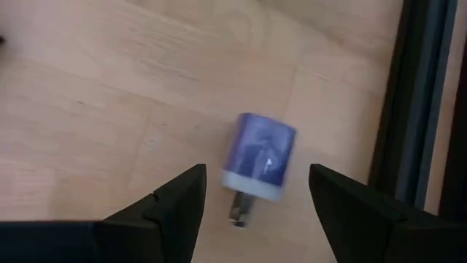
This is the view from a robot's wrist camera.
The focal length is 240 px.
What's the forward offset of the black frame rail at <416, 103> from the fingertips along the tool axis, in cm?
Measured along the approach axis, the fingertips are short of the black frame rail at <416, 103> by 4.5 cm.
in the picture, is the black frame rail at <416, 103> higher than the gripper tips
Yes.
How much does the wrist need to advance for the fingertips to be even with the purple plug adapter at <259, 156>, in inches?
The along-axis distance from the fingertips to the purple plug adapter at <259, 156> works out to 0.2 in.
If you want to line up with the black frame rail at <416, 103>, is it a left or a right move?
To grasp the black frame rail at <416, 103>, the jaws have to slide right.
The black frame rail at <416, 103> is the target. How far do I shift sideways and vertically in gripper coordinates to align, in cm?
The alignment correction needed for the black frame rail at <416, 103> in the tool frame is 10.0 cm right and 2.2 cm up.
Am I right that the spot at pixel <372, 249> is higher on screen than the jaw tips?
No.
